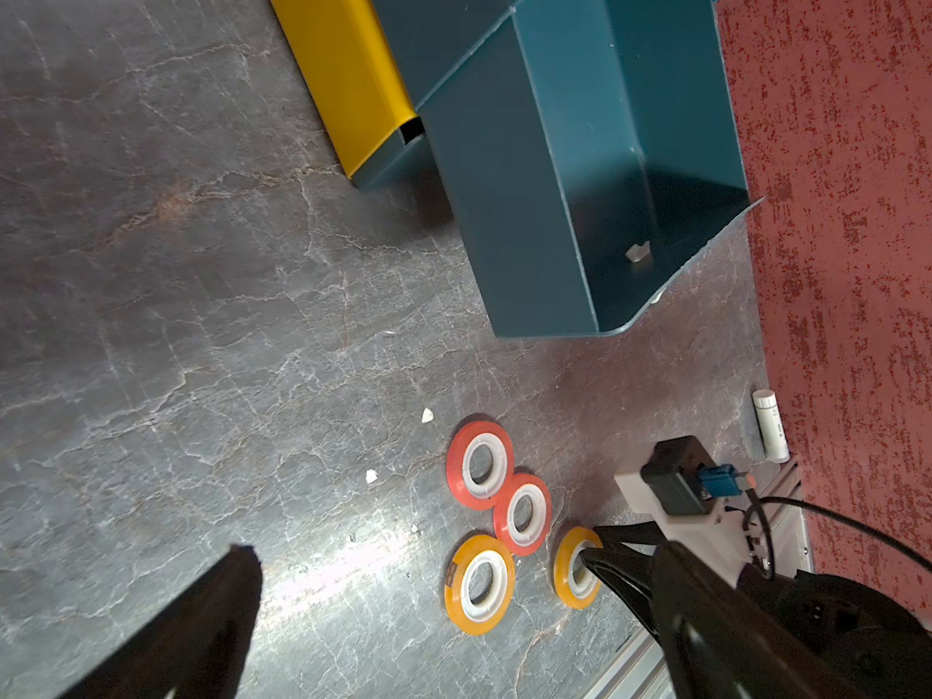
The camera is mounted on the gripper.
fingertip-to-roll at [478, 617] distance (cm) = 21
